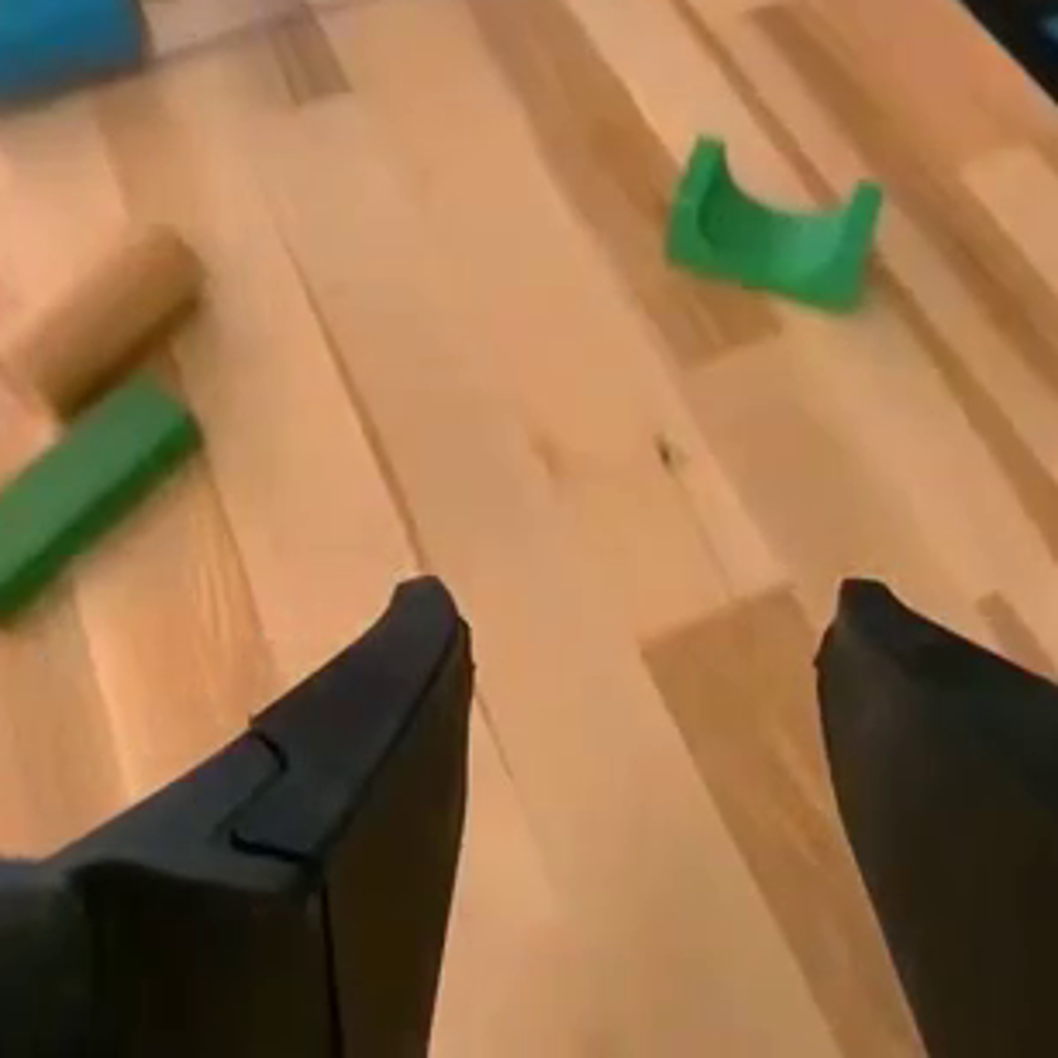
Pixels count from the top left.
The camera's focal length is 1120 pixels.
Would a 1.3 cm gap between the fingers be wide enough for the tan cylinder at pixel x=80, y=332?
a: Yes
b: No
b
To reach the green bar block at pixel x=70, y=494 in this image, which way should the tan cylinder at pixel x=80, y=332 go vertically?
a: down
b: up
a
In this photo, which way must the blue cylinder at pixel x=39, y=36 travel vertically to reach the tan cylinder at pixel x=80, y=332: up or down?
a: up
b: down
b
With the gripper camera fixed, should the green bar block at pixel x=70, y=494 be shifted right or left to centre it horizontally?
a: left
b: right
b
